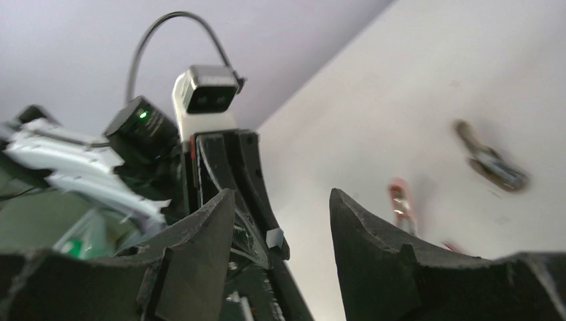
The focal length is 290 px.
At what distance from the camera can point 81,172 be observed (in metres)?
0.41

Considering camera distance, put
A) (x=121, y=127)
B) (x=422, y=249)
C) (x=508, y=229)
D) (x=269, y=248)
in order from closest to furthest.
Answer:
(x=422, y=249)
(x=269, y=248)
(x=121, y=127)
(x=508, y=229)

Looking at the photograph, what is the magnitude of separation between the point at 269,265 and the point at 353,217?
0.15m

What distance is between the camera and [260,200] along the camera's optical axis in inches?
10.03

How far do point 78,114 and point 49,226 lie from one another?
1.479ft

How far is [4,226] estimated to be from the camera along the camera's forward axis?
821 mm

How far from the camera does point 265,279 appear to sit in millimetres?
471

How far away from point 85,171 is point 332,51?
66.3 centimetres

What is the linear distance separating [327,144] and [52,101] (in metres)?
0.61

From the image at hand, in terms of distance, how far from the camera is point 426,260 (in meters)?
0.06

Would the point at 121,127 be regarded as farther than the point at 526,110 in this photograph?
No

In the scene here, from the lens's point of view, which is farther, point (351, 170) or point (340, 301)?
point (351, 170)

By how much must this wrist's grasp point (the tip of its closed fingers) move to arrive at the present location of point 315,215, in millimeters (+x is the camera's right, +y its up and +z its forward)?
(53, -75, 342)

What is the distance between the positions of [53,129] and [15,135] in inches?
1.89

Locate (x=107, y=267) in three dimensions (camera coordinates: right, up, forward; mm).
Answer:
(-26, -15, 41)

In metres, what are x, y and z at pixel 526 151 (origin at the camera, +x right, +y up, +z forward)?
(0.301, 0.012, 0.354)

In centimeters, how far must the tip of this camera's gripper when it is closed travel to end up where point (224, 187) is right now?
11.0

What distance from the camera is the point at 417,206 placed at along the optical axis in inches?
15.62

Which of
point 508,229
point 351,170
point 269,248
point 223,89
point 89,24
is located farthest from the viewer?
point 89,24

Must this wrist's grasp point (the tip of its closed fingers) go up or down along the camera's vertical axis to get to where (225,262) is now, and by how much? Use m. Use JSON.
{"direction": "down", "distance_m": 0.025}

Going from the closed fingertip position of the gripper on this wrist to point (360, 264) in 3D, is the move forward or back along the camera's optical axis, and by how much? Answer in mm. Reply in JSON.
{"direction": "back", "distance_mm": 61}

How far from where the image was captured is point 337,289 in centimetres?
39.5

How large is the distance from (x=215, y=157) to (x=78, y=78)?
0.56 m

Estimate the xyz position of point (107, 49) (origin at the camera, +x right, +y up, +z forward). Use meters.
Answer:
(-0.385, 0.240, 0.615)

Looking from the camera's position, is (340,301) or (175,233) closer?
(175,233)

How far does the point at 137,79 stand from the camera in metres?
0.67

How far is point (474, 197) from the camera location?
360 millimetres
